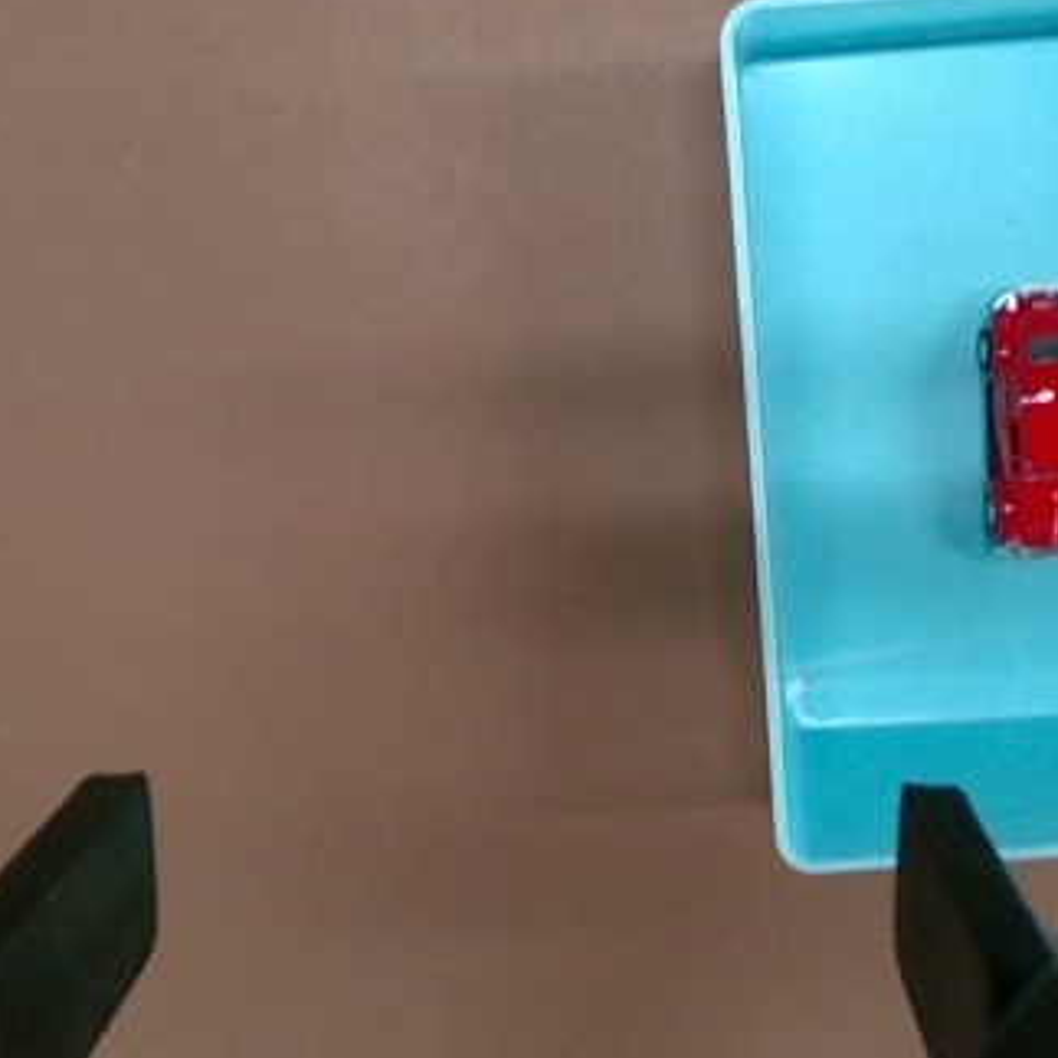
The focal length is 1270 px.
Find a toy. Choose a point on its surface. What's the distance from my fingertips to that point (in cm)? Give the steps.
Where the fingertips would meet: at (537, 817), depth ≈ 16.4 cm
Toy: at (1039, 348), depth ≈ 50.6 cm
Forward = object depth - fingertip depth = 50.6 - 16.4 = 34.2 cm
Right of the fingertips ≈ 17.8 cm
Down from the fingertips ≈ -6.2 cm
Straight-line distance = √(forward² + right² + down²) = √(34.2² + 17.8² + (-6.2)²) = 39.1 cm
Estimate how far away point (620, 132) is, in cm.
53.8
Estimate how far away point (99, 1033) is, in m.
0.136
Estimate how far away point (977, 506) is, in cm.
55.5
